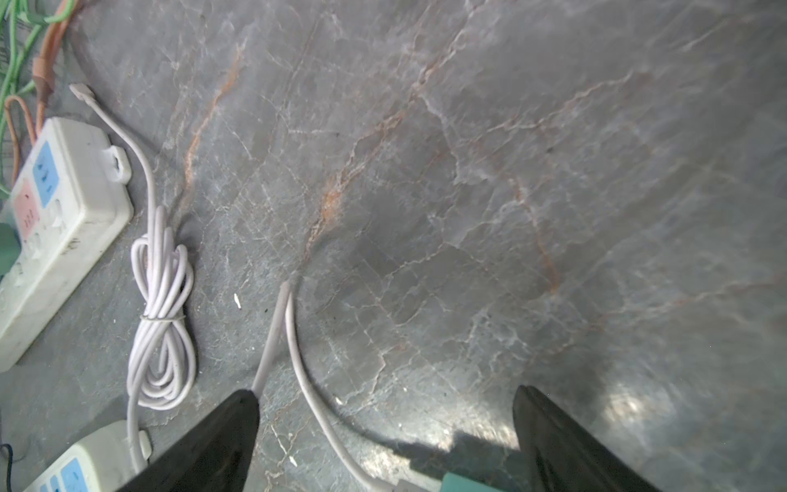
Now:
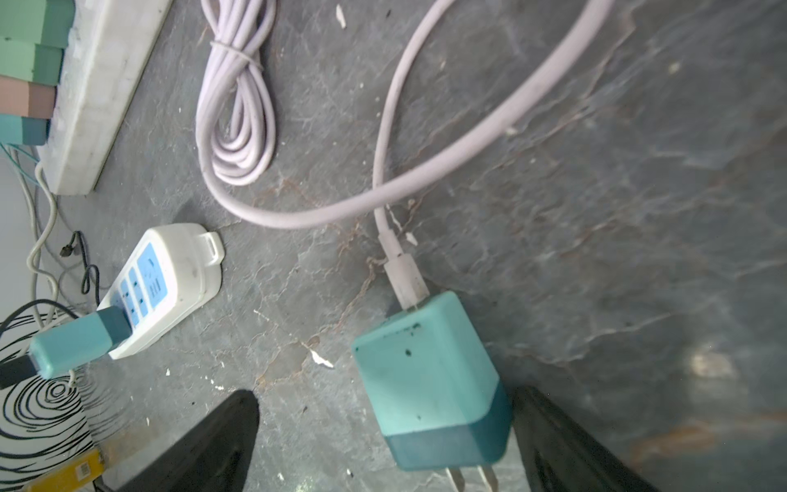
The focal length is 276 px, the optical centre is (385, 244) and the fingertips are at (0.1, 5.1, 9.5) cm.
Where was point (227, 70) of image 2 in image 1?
[153, 335]
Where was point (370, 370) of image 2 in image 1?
out of view
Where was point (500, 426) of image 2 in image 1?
out of view
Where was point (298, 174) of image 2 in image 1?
[212, 397]
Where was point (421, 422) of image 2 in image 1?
out of view
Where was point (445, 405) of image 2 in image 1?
out of view
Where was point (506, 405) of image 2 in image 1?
out of view
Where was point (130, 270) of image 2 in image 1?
[51, 477]
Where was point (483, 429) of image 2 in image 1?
out of view
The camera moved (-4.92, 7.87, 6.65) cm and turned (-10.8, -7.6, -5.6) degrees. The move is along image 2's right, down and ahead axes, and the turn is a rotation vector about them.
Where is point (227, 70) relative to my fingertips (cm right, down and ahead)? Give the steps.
Match in image 1: (153, 335)
Lens distortion: small, but non-square pixels can throw off triangulation
Estimated depth ~ 12.6 cm
Right of the camera ~ -7.2 cm
Down from the camera ~ -7.4 cm
Offset = (right, down, depth) - fingertips = (-7.2, -7.4, 12.6) - (0.1, 5.1, 9.5) = (-7.3, -12.5, 3.1) cm
Between the fingers? no
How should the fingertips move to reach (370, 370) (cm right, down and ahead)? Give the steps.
Match in image 1: out of view, so can't triangulate
Estimated depth ~ 9.7 cm
Right of the camera ~ -0.5 cm
Down from the camera ~ 4.1 cm
Offset = (right, down, depth) - fingertips = (-0.5, 4.1, 9.7) - (0.1, 5.1, 9.5) = (-0.6, -1.0, 0.2) cm
Between the fingers? maybe
